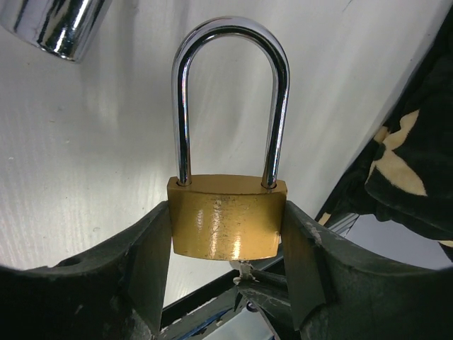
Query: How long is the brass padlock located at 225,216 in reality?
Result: Best guess, 10.2 cm.
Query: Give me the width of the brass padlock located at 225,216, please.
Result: 4.5 cm wide.
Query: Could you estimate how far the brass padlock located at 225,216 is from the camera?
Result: 12.5 cm.
